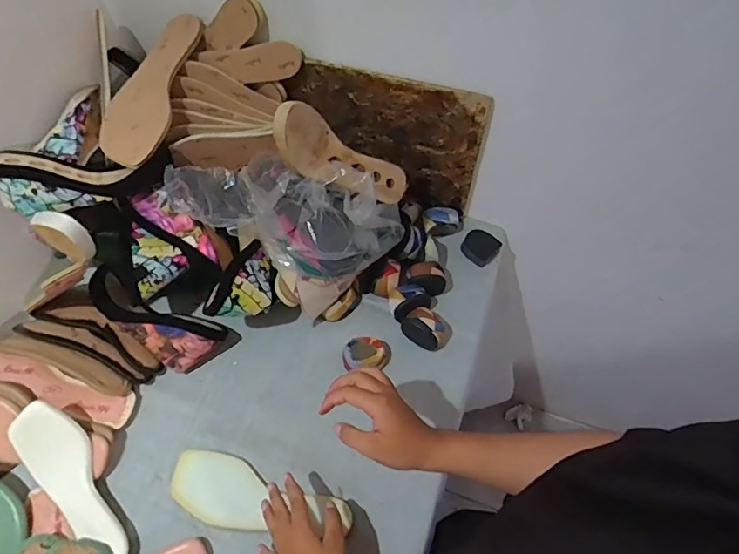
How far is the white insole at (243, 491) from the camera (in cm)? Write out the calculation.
Edge pixels: (176, 462), (348, 532)
Real size ≈ 23.9 cm
Size in pixels = sqrt((348 - 176)^2 + (532 - 462)^2) = 186 px
Focal length ≈ 490 px
Distance = focal length * real size / size in pixels = 490 * 23.9 / 186 = 63.0 cm
